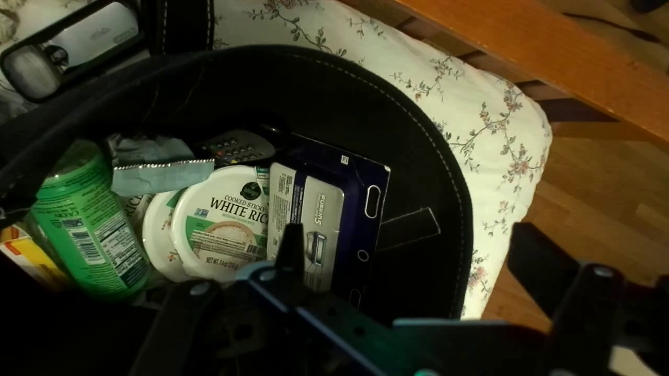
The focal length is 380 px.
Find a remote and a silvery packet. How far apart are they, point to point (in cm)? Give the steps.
Remote: at (238, 147), depth ≈ 36.5 cm
Silvery packet: at (161, 172), depth ≈ 34.4 cm
Gap across the image ≈ 6.8 cm
Depth gap = 36.5 - 34.4 = 2.1 cm
Distance = √(gap across the image² + depth gap²) = √(6.8² + 2.1²) = 7.1 cm
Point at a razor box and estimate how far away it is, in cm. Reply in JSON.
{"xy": [313, 230], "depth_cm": 36.0}
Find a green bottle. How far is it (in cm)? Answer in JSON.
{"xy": [89, 235], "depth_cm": 33.2}
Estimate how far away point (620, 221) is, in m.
1.570
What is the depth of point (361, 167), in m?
0.334
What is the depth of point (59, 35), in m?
0.381
